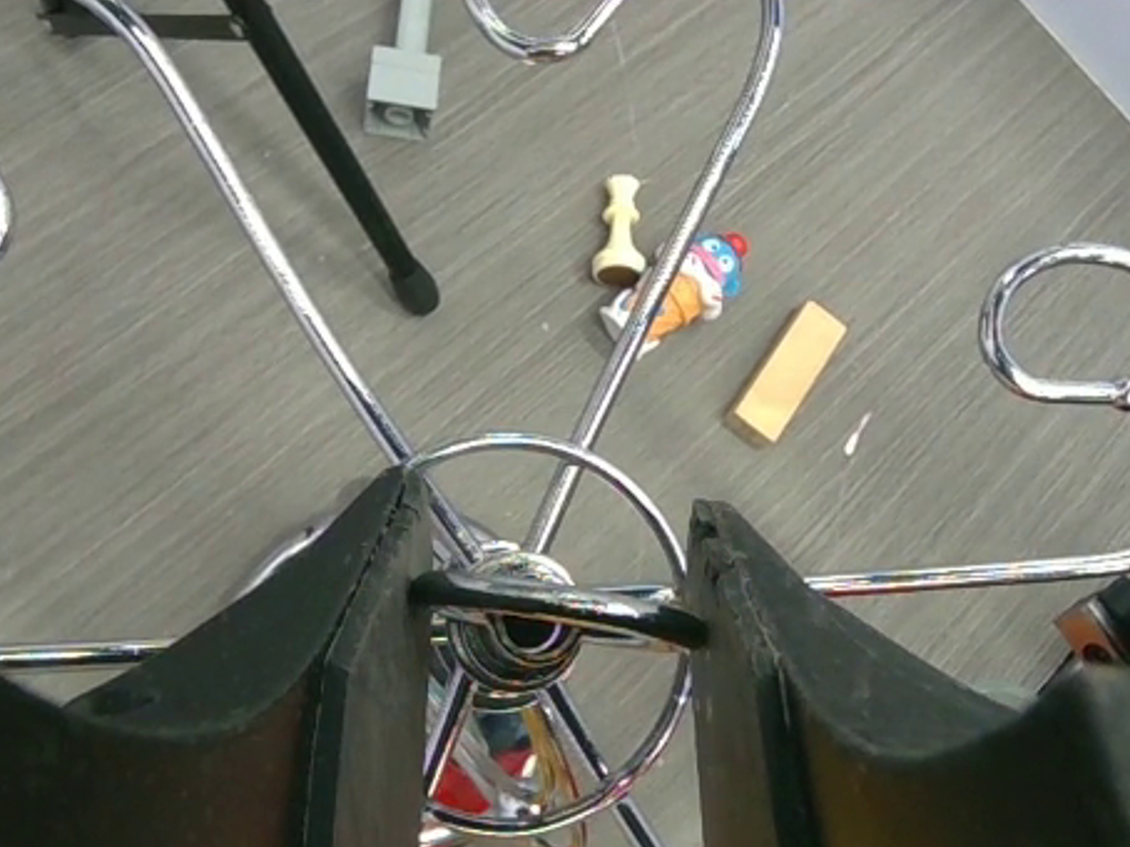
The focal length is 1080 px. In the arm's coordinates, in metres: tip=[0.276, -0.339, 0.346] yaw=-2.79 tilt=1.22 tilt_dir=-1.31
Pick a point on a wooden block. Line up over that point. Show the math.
Wooden block: at (807, 342)
Spot straight below the gripper: (394, 677)
Offset right in the image ≈ 0.190 m
Offset up in the image ≈ 0.161 m
Image right, in the arm's axes = (cos(yaw), sin(yaw)) = (cos(-2.79), sin(-2.79)) = (-0.939, -0.344)
Image up, in the arm's axes = (-sin(yaw), cos(yaw)) = (0.344, -0.939)
Move = offset right * image right + offset up * image up = 0.190 * (-0.939, -0.344) + 0.161 * (0.344, -0.939) = (-0.123, -0.217) m
Target = tip + move = (0.276, -0.339) + (-0.123, -0.217) = (0.153, -0.556) m
Distance to move = sqrt((-0.123)^2 + (-0.217)^2) = 0.249 m
Lined up before moving (within 0.02 m)? 0.249 >= 0.02, so no
